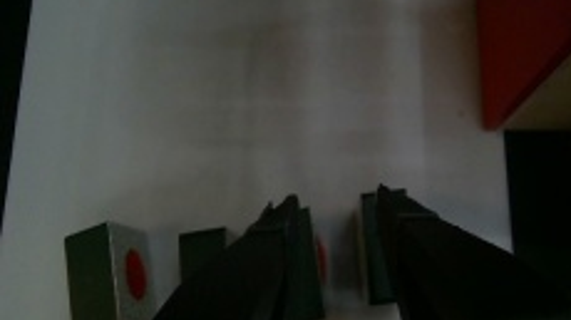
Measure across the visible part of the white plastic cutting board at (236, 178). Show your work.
Physical size: about 27.4 cm
Endpoints: (11, 178), (505, 178)
Apparent size = 505 - 11 = 494 px
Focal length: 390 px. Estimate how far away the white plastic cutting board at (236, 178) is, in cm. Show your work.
Depth = focal length * physical size / apparent size = 390 * 27.4 / 494 = 21.6 cm
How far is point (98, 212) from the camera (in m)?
0.210
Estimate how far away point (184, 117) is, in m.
0.221
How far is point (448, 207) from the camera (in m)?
0.212
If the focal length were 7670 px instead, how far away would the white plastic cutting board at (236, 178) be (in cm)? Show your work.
Depth = focal length * physical size / apparent size = 7670 * 27.4 / 494 = 425.4 cm
